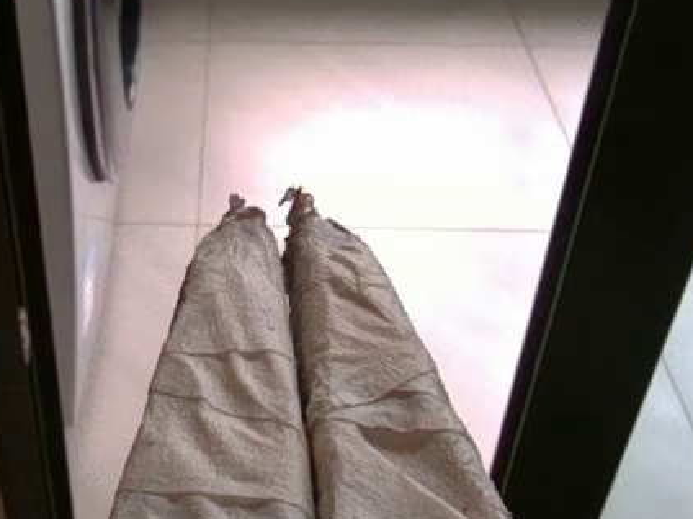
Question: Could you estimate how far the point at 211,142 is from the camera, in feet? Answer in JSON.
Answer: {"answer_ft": 5.3}

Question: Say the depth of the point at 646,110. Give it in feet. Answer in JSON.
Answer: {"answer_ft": 2.0}

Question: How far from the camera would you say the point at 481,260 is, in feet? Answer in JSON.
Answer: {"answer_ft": 4.8}

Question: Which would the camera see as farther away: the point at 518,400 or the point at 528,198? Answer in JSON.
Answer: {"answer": "point at 528,198"}

